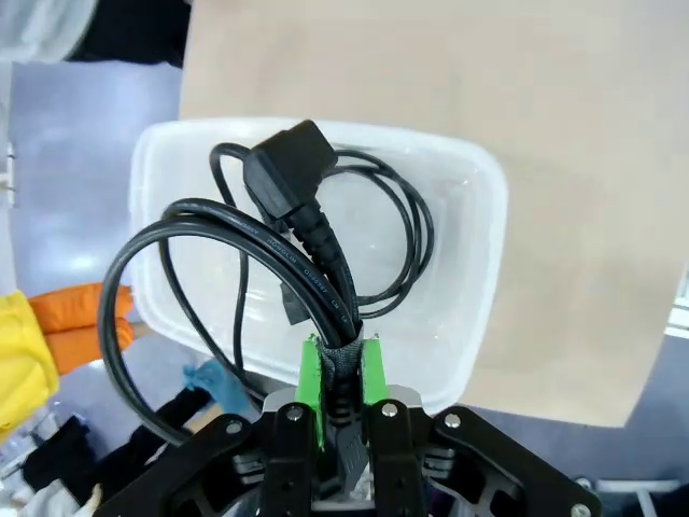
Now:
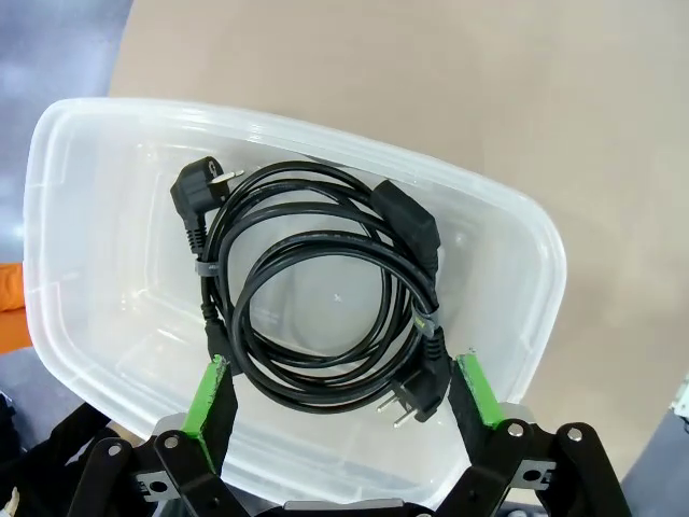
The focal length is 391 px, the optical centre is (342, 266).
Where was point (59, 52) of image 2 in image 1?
[100, 88]
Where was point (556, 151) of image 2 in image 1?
[521, 116]
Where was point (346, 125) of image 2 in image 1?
[362, 121]
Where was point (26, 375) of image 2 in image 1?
[98, 392]
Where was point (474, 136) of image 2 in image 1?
[456, 115]
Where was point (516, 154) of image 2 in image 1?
[490, 123]
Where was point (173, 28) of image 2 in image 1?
[223, 64]
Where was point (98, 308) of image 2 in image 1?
[188, 281]
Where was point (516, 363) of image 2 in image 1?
[486, 259]
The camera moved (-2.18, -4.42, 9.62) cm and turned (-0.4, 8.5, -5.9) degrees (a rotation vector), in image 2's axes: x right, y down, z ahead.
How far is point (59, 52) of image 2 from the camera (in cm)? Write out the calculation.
Match in image 1: (100, 88)
Lens distortion: too large to triangulate
Depth: about 128.9 cm
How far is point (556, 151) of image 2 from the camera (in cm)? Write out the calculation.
Match in image 1: (521, 116)
Lens distortion: too large to triangulate
Depth: about 24.1 cm
